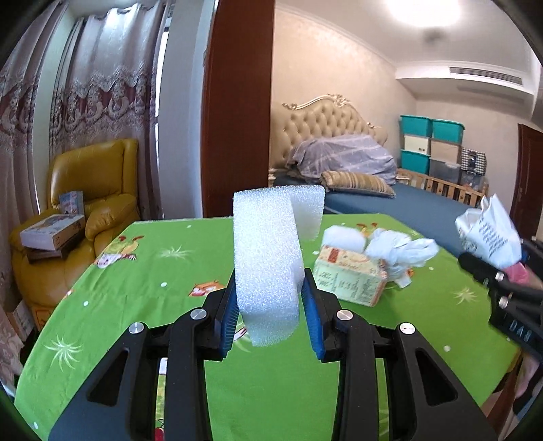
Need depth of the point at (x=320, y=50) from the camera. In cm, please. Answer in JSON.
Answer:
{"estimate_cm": 192.0}
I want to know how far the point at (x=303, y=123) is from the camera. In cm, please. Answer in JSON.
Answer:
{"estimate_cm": 203.5}
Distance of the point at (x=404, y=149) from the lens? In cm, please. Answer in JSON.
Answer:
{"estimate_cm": 301.5}
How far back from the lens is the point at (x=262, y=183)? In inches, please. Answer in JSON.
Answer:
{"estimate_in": 33.8}
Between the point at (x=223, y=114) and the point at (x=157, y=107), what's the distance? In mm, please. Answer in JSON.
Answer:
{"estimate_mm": 1014}
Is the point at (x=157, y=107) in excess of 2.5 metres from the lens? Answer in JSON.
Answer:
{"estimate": false}
